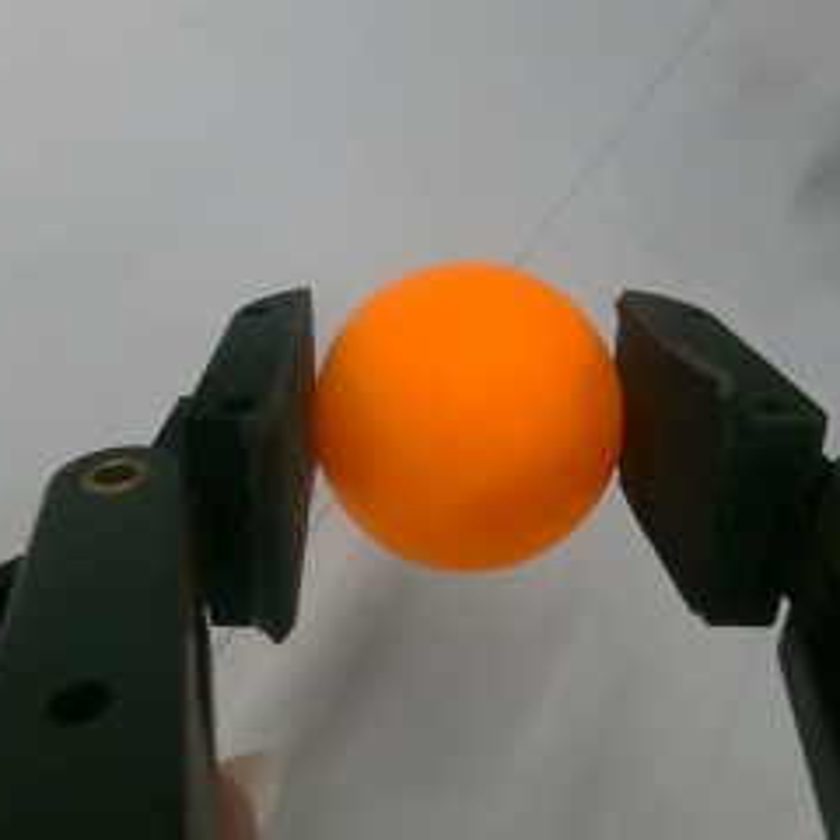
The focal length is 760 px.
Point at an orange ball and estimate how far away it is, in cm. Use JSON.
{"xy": [470, 393], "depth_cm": 8.7}
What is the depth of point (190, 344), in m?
0.172
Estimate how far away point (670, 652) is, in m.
0.157
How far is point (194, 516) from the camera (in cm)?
7.8
